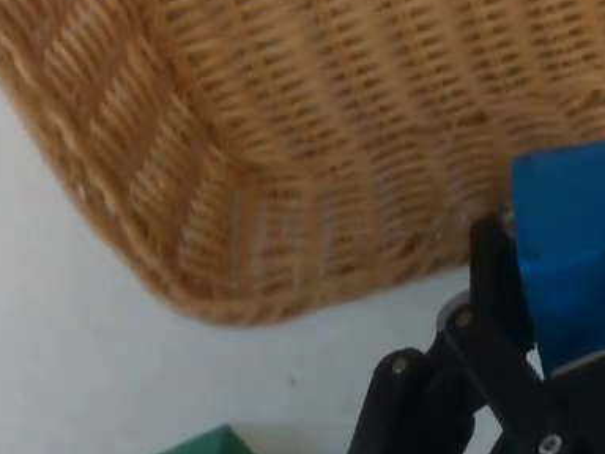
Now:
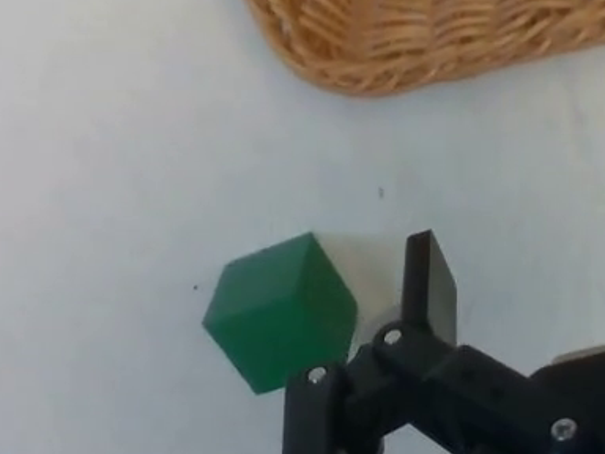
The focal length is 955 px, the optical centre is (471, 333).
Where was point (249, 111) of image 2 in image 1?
[149, 320]
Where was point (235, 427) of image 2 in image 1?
out of view
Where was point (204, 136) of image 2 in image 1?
[106, 346]
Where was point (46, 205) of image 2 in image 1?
out of view
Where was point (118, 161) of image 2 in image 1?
[22, 376]
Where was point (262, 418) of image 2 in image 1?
out of view
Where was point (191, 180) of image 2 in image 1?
[98, 387]
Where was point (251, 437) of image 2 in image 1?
out of view
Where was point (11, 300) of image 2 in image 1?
out of view
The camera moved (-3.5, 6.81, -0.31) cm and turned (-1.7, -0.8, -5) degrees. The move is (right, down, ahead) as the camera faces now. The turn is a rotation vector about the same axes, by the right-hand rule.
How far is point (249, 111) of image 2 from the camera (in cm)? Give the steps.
Same point in image 1: (149, 320)
Lens distortion: small
With the camera's turn undone = (149, 320) rotated by (1.7, 0.8, 5) degrees = (167, 264)
Parallax in y = 264 - 111 = 153 px
Pixels from centre = 264 - 333 = -69 px
Depth = (focal length × move down - pixels from centre × move ahead) / parallax = (955 × 6.81 - (-69) × (-0.31)) / 153 = (6503.55 - 21.39) / 153 = 6482.16 / 153 = 42.4 cm
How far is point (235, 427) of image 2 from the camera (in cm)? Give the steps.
Same point in image 1: out of view, so can't triangulate
Depth ≈ 54.7 cm
